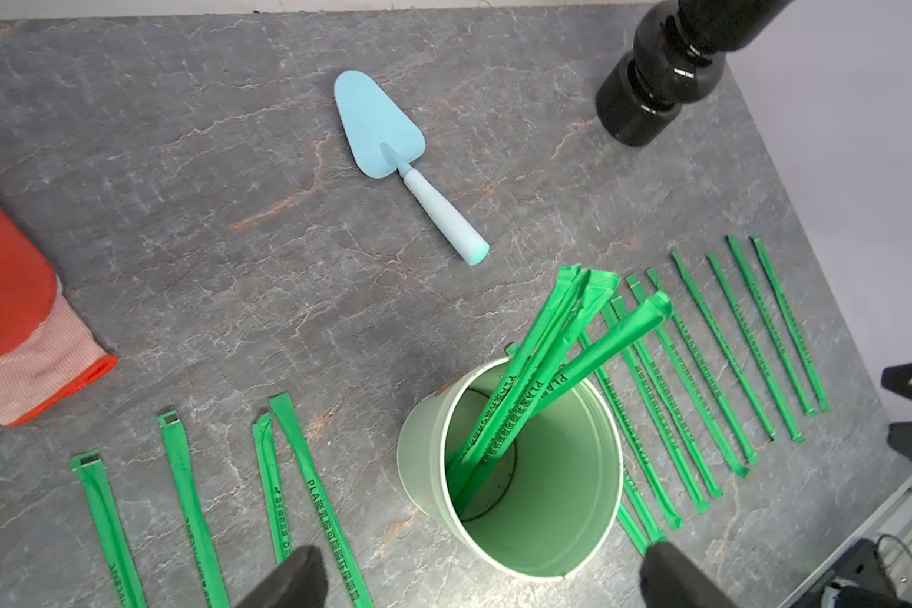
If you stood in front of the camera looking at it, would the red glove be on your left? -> no
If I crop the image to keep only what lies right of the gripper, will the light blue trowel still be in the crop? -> no
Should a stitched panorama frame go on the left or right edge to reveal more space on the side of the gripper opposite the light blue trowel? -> right
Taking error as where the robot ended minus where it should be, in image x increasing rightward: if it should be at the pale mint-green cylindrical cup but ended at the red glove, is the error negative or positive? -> negative
